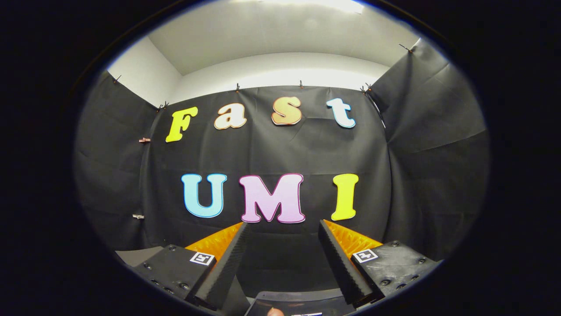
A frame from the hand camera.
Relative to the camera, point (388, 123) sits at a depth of 77 centimetres.
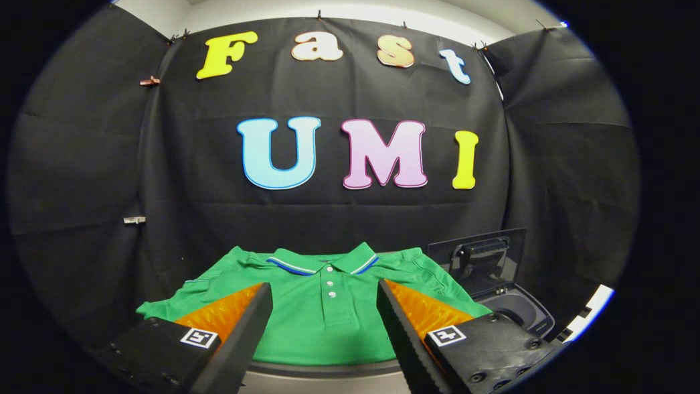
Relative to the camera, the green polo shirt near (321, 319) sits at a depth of 20 centimetres.
